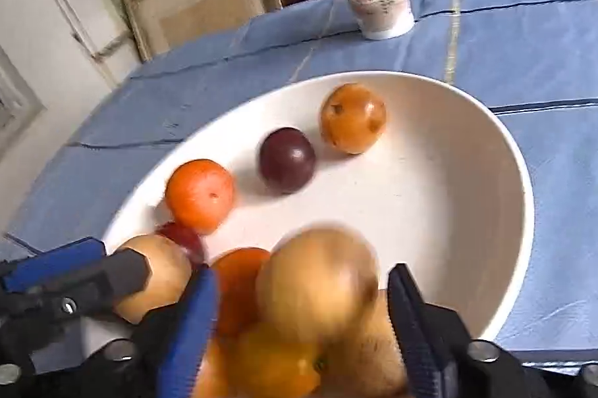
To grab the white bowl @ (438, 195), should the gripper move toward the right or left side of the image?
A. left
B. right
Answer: B
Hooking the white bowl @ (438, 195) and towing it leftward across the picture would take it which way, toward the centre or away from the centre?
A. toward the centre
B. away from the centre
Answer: A
